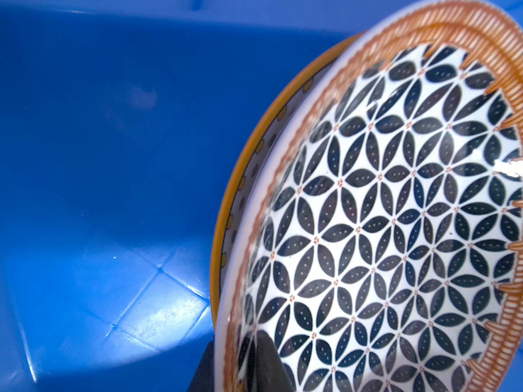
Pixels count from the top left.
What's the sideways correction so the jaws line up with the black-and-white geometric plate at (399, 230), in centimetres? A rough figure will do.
right by 10
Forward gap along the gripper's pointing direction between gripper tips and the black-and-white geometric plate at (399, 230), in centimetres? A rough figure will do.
6
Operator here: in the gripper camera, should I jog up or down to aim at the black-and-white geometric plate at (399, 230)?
up
